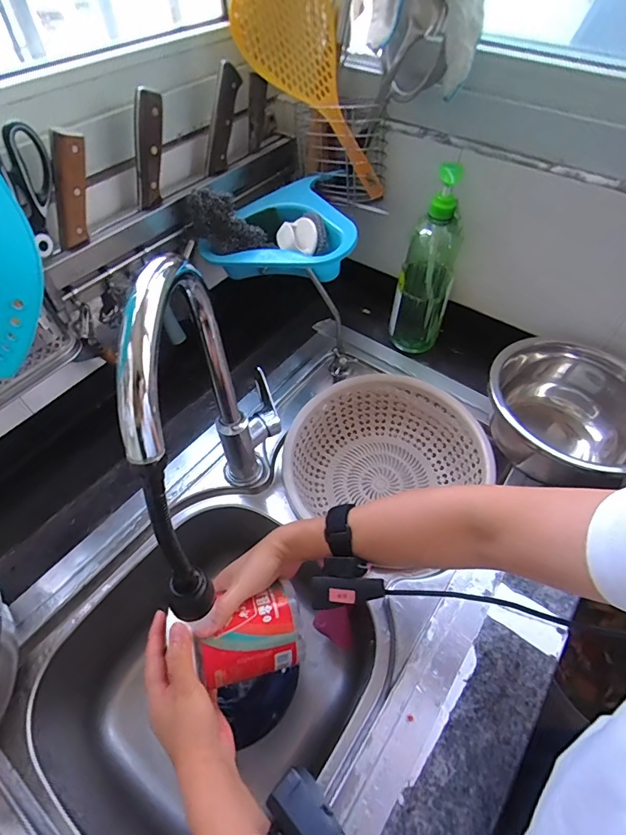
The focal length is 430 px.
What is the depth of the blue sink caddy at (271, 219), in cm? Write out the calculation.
Edge pixels: (198, 242), (357, 242)
True size ≈ 24.5 cm
Size in pixels = 357 - 198 = 159 px
Depth = focal length * true size / size in pixels = 430 * 24.5 / 159 = 66.3 cm
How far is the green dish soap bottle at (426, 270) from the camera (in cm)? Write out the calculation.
Edge pixels: (456, 162), (408, 355)
True size ≈ 31.7 cm
Size in pixels = sqrt((456 - 408)^2 + (355 - 162)^2) = 199 px
Depth = focal length * true size / size in pixels = 430 * 31.7 / 199 = 68.5 cm
